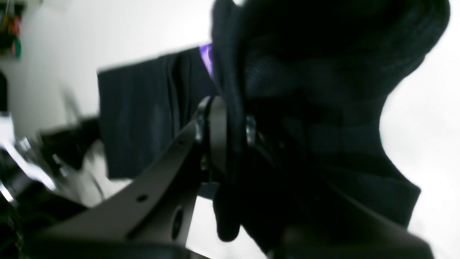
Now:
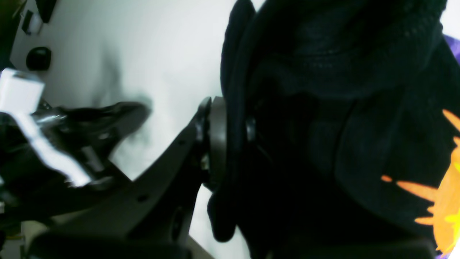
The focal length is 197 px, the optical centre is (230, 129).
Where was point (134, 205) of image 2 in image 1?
on the gripper
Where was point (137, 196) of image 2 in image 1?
on the gripper
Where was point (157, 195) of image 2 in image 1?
on the gripper
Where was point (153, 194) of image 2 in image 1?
on the gripper
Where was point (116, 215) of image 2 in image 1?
on the gripper
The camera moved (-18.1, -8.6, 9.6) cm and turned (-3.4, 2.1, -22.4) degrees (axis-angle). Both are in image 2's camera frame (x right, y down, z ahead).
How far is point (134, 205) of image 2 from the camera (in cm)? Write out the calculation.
Match in image 1: it moves with the camera, so can't triangulate
Depth ≈ 5.5 cm
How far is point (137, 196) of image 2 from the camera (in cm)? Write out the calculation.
Match in image 1: it moves with the camera, so can't triangulate
Depth ≈ 5.8 cm
